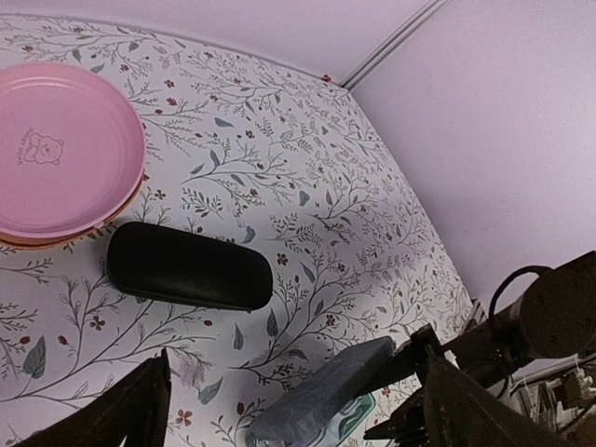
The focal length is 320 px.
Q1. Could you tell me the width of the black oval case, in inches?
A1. 2.4 inches

